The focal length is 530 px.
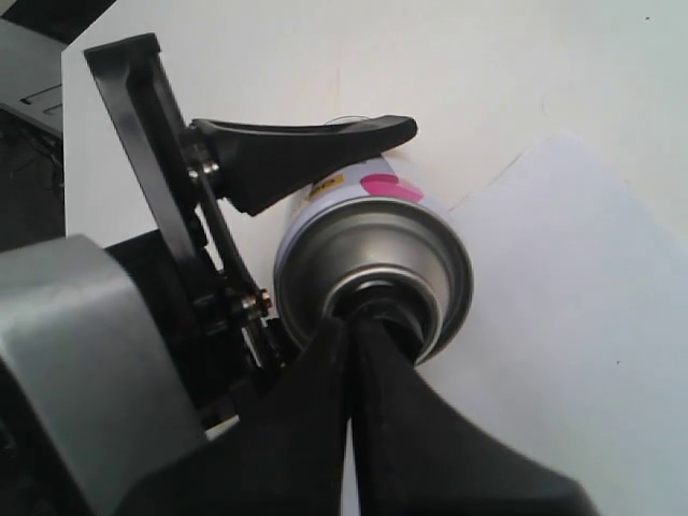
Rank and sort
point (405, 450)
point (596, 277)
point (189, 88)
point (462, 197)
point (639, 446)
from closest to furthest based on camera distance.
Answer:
point (405, 450) → point (639, 446) → point (596, 277) → point (462, 197) → point (189, 88)

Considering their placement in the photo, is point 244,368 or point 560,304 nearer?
point 244,368

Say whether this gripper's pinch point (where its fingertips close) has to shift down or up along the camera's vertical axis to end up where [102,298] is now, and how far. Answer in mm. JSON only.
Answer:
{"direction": "up", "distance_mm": 20}

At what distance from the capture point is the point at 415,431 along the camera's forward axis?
0.071 meters

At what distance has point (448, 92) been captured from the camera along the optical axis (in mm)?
358

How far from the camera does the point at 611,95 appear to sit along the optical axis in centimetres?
29.9

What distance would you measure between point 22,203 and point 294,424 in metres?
2.062

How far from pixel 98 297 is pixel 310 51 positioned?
14.84 inches

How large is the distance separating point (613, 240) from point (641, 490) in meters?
0.112

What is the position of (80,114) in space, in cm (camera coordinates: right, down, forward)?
(-30.7, -14.1, 62.4)

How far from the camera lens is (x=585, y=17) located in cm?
33.0

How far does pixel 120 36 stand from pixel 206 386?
0.604m

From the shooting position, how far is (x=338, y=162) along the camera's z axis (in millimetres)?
203

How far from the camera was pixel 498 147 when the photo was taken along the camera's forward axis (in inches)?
12.61

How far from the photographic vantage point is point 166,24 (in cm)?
61.0

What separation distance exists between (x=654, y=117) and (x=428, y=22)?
182 millimetres

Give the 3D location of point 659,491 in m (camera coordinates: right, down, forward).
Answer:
(0.127, 0.103, 0.214)

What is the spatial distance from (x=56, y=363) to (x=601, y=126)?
11.20 inches

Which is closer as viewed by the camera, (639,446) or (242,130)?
(242,130)

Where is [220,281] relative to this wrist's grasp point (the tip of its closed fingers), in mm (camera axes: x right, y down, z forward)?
(-44, -18, 64)

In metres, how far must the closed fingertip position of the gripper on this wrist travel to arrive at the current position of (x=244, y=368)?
0.077

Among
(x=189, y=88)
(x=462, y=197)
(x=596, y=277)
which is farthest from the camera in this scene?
(x=189, y=88)

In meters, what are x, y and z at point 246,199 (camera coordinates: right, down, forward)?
(-0.034, -0.013, 0.184)

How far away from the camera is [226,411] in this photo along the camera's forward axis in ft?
0.617

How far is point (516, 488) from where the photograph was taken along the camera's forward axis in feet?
0.179

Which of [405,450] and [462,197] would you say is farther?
[462,197]

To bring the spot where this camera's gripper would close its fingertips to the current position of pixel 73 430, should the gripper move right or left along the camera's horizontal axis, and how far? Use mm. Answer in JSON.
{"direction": "left", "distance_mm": 59}
